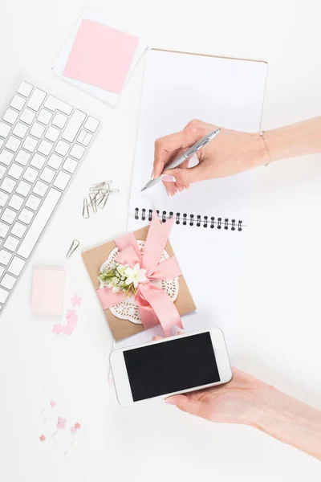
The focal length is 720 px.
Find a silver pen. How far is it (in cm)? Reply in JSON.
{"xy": [184, 157], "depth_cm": 83.0}
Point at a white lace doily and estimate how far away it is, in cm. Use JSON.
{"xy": [129, 302], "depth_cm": 89.6}
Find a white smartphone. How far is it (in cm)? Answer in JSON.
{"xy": [169, 365], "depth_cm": 84.5}
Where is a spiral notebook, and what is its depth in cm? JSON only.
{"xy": [210, 199], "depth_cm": 90.8}
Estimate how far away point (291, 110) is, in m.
0.91
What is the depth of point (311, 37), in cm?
91.2
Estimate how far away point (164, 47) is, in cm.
90.8
